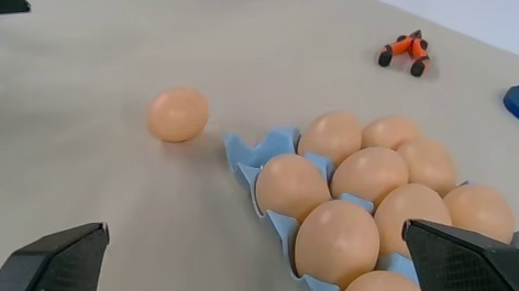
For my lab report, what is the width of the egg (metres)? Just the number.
0.044

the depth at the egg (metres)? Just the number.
0.315

